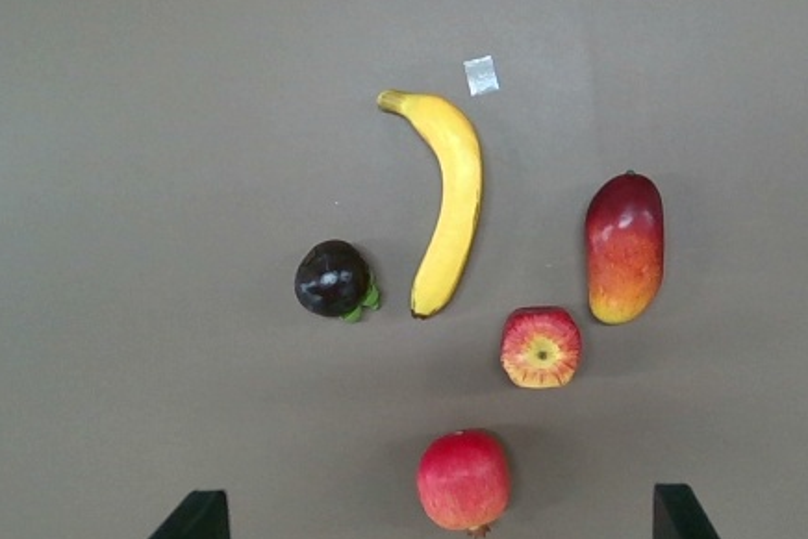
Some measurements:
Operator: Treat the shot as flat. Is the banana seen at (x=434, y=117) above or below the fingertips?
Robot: above
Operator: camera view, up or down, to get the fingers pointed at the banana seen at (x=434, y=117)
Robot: up
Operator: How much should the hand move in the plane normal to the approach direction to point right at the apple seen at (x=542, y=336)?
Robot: right by 1.9 inches, down by 2.1 inches
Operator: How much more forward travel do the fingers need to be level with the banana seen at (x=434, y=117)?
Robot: about 16.9 inches
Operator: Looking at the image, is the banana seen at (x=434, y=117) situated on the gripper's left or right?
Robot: left
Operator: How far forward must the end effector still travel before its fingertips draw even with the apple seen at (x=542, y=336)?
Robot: about 15.5 inches
